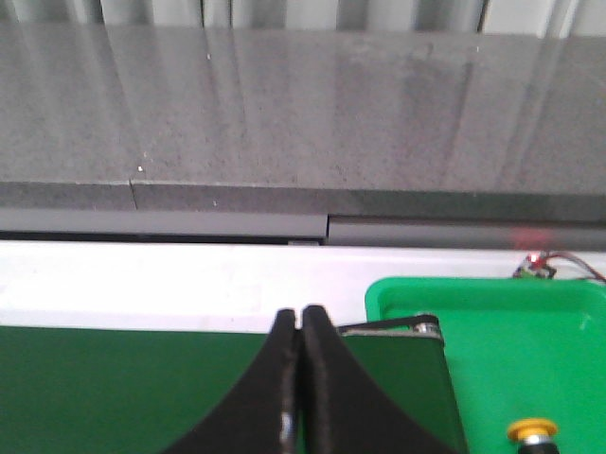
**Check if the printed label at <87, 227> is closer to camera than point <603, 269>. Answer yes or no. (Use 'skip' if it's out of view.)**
skip

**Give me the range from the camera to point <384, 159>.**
Around 0.566 m

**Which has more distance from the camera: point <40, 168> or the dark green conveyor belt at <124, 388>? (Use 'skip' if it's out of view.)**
Point <40, 168>

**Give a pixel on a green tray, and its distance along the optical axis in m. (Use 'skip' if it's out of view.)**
<502, 351>, 0.458 m

